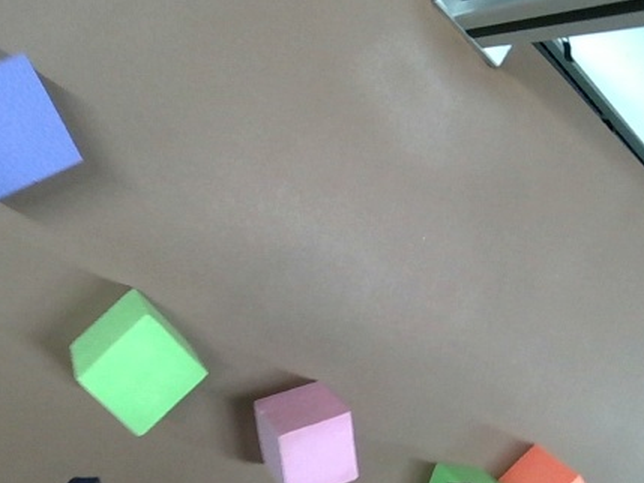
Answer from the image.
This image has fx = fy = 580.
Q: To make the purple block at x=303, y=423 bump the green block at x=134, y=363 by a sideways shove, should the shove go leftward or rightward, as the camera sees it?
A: leftward
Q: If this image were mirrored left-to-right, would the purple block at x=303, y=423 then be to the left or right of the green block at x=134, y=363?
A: left
